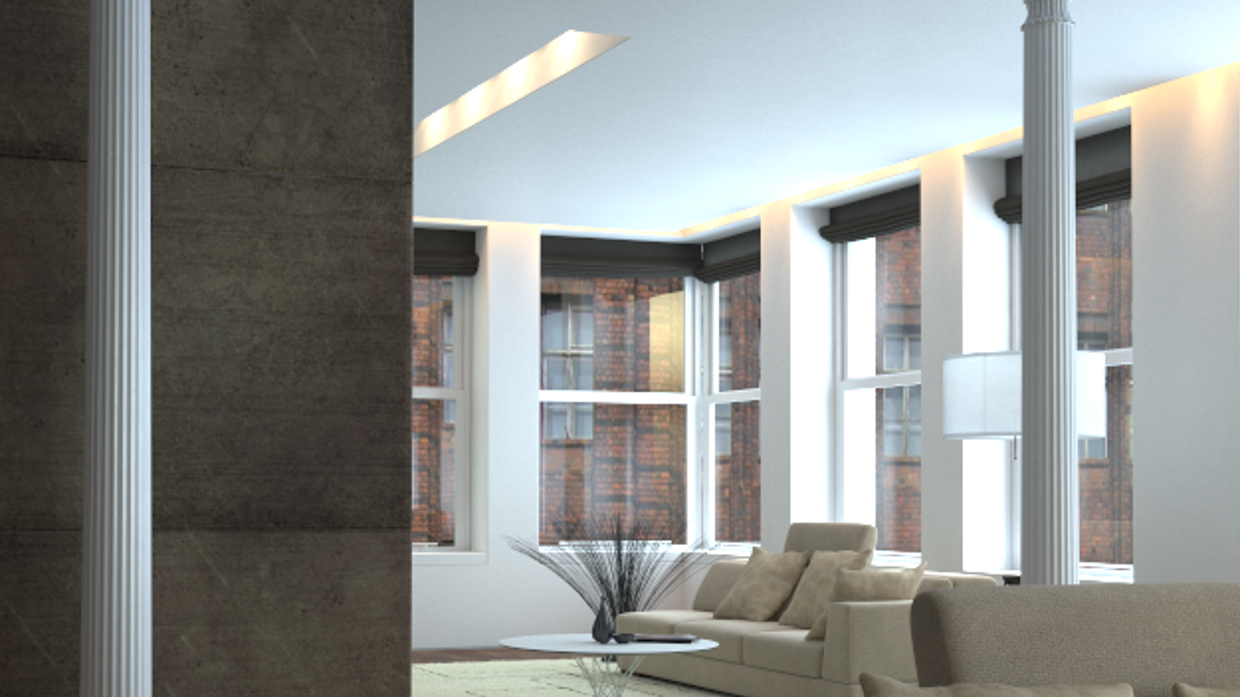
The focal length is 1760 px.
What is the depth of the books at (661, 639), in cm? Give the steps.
Edges: (633, 638), (696, 639)
Actual size ≈ 29.6 cm
Apparent size = √((696 − 633)² + (639 − 638)²) = 63 px
Distance from the camera = focal length × actual size ÷ apparent size = 1760 × 29.6 ÷ 63 = 826.9 cm
